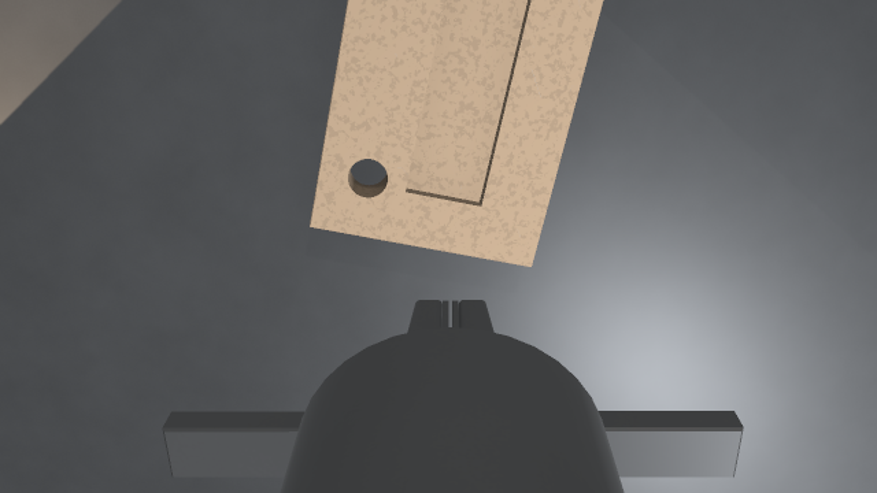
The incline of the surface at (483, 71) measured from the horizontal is 0 deg.
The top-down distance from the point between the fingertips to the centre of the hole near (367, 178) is 1.5 in.
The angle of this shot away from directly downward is 19 deg.
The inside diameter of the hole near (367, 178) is 0.9 in.
